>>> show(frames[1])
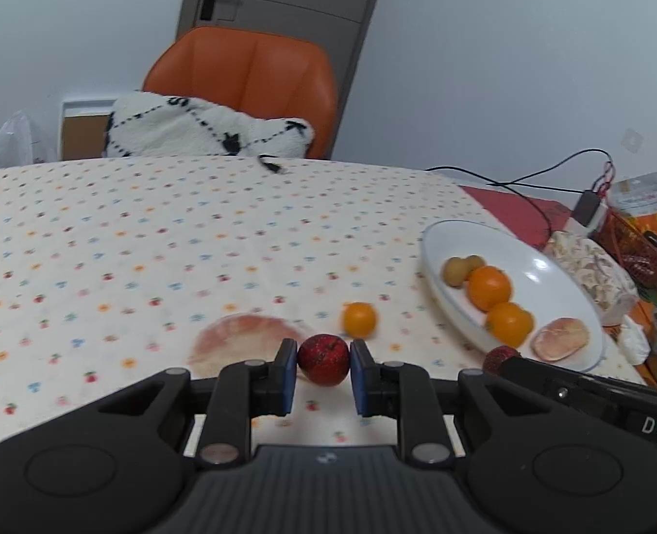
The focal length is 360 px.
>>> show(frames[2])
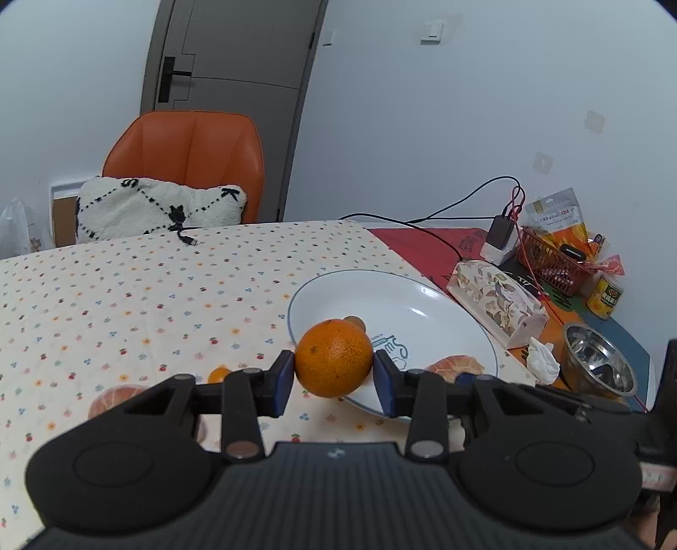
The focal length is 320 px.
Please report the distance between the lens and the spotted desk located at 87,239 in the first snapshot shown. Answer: approximately 25.5 cm
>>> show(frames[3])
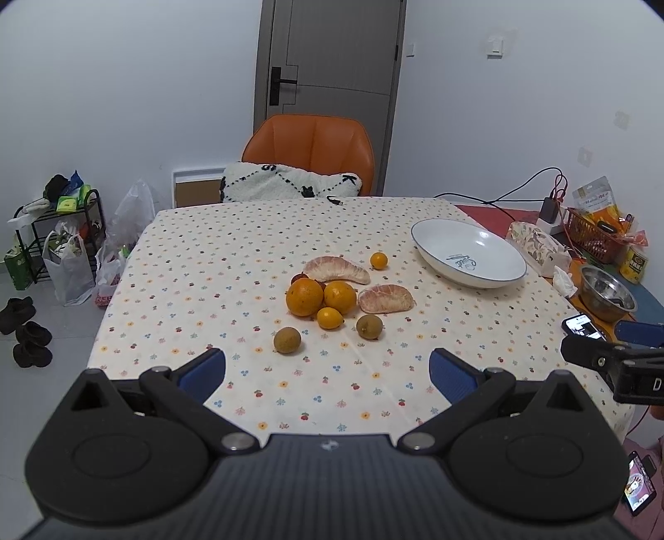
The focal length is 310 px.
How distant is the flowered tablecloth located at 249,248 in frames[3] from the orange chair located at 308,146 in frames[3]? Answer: approximately 75.3 cm
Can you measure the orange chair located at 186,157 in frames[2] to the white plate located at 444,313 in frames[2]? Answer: approximately 81.4 cm
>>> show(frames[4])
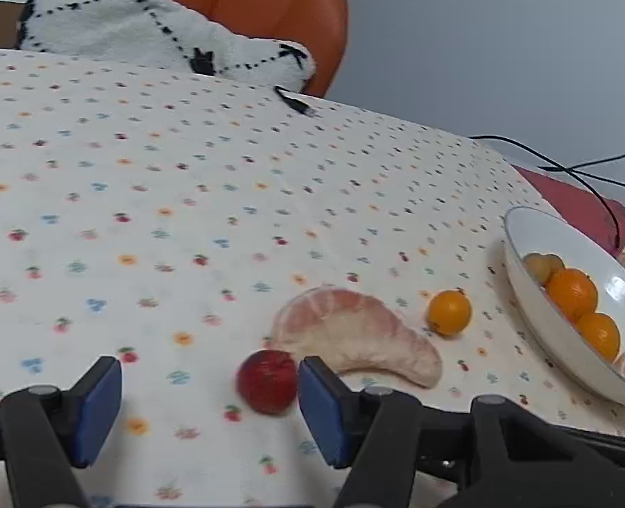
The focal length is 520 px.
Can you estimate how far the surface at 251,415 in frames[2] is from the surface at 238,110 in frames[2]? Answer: approximately 172.1 cm
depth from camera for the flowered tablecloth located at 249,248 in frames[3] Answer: approximately 48.0 cm
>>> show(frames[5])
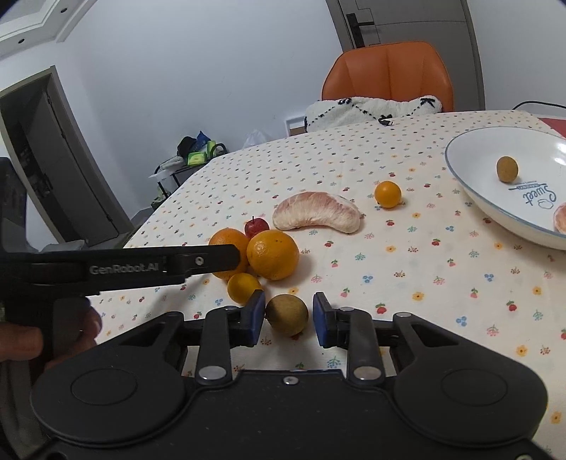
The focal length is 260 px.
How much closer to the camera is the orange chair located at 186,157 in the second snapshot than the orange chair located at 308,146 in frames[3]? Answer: 29.8 cm
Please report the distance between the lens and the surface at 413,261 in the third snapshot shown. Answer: approximately 49.4 cm
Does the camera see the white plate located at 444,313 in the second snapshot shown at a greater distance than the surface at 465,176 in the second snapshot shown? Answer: nope
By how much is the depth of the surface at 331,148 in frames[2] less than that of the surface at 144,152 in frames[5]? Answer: 64.8 cm
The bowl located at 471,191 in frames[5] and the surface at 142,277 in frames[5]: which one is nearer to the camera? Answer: the surface at 142,277 in frames[5]
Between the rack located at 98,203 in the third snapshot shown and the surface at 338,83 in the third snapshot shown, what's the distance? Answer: approximately 165.8 cm
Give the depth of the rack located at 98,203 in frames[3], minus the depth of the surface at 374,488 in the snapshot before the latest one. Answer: 141.3 cm
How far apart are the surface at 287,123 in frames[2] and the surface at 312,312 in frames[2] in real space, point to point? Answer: approximately 164.0 cm
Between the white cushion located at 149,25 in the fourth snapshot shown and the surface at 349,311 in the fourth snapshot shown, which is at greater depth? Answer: the white cushion located at 149,25 in the fourth snapshot shown
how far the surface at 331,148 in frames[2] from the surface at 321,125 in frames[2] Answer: approximately 17.2 cm
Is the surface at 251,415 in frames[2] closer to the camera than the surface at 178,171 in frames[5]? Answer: yep
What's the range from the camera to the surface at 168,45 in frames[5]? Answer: approximately 144.7 cm
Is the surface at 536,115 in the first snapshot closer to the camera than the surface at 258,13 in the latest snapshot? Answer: yep
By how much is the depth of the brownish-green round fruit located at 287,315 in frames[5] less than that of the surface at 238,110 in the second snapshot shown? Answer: 129.6 cm
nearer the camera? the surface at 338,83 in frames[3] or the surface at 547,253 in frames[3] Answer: the surface at 547,253 in frames[3]
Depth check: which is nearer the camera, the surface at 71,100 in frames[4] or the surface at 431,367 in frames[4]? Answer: the surface at 431,367 in frames[4]
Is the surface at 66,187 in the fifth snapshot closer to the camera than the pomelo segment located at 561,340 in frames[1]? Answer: nope
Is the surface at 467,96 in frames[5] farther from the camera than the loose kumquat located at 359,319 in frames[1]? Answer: yep
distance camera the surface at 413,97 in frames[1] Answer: approximately 132.4 cm
